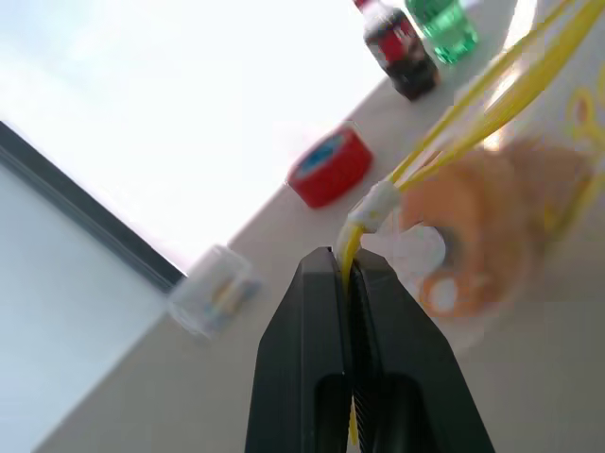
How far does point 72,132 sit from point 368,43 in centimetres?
61.8

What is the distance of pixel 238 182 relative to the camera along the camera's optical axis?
0.883 metres

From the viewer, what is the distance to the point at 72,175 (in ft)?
2.576

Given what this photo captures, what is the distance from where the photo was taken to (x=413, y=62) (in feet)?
1.756

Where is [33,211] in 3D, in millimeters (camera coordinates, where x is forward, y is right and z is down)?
(741, -537, -37)

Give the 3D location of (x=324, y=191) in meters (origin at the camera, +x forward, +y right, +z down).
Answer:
(0.515, 0.029, -0.053)

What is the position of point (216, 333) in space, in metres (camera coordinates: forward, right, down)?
(0.453, -0.104, 0.125)

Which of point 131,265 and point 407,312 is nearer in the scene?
point 407,312

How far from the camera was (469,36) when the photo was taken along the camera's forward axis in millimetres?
557

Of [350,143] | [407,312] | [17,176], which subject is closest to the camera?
[407,312]

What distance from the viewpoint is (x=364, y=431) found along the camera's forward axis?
0.070 meters

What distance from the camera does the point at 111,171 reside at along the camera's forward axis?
807mm

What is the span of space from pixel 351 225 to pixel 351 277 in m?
0.013

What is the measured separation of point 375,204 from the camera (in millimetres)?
87

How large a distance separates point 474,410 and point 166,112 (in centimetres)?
85.9

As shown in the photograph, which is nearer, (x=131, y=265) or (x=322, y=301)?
(x=322, y=301)

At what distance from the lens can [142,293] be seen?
2.794 ft

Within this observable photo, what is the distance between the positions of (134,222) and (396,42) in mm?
652

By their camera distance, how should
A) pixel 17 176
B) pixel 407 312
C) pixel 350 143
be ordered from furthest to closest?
pixel 17 176
pixel 350 143
pixel 407 312

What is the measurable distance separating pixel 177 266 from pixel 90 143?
1.064ft

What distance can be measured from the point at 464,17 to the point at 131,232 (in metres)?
0.751

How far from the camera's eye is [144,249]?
2.775ft
